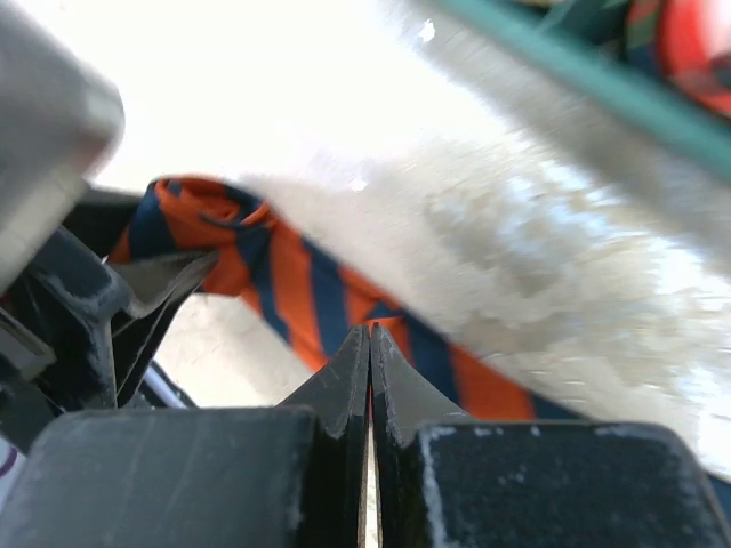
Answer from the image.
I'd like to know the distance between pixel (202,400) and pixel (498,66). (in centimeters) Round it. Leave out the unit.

24

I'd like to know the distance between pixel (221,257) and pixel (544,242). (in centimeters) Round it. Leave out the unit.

14

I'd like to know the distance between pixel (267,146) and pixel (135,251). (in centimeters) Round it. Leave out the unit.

8

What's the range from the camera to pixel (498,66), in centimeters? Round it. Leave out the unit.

17

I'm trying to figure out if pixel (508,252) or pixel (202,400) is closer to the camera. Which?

pixel (508,252)

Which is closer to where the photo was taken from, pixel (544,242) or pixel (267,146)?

pixel (544,242)

